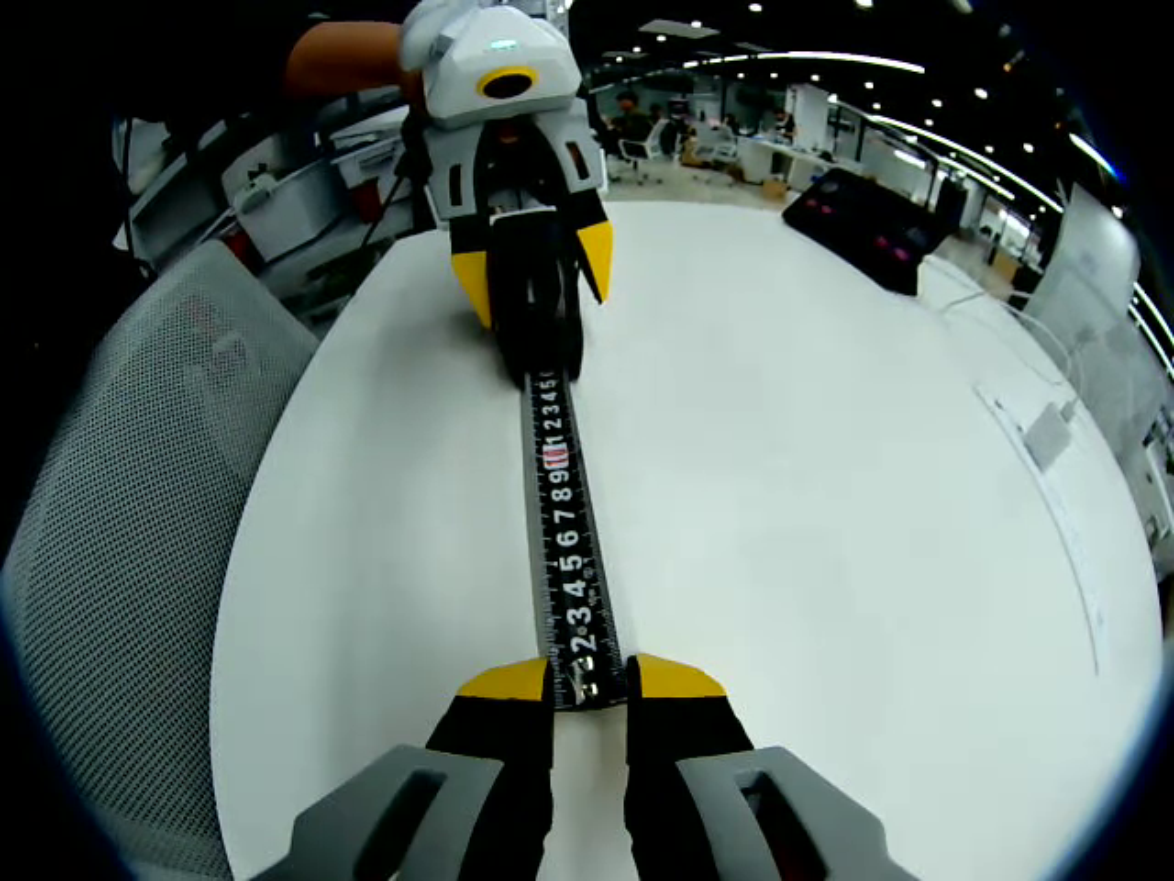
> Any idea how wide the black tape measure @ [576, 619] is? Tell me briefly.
It measures about 2.4 centimetres.
